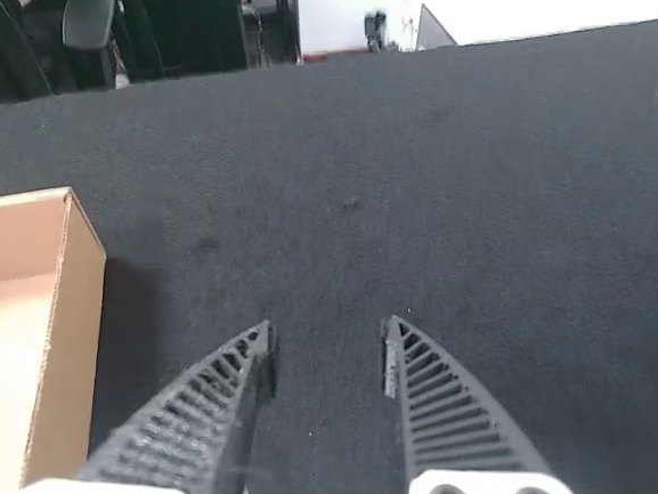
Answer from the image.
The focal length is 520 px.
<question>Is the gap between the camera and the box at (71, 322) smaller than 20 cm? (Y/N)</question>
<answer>N</answer>
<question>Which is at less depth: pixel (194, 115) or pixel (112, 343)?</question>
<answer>pixel (112, 343)</answer>
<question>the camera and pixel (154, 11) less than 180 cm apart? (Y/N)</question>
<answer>Y</answer>
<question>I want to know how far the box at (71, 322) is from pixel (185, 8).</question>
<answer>127.2 cm</answer>
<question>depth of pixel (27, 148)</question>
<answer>44.1 cm</answer>
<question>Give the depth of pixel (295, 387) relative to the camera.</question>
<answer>28.9 cm</answer>
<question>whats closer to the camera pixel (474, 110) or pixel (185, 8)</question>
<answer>pixel (474, 110)</answer>
